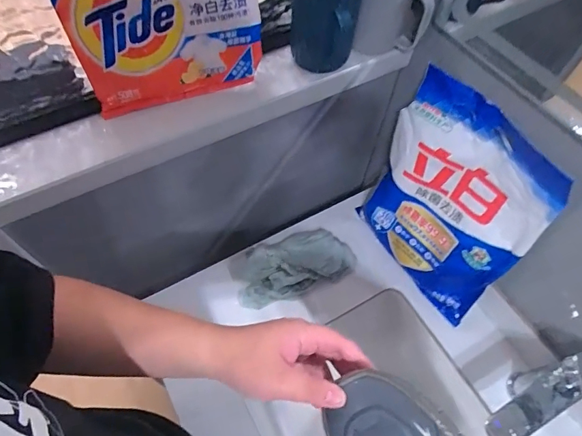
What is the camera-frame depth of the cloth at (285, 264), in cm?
69.4
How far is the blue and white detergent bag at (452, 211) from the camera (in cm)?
58.8
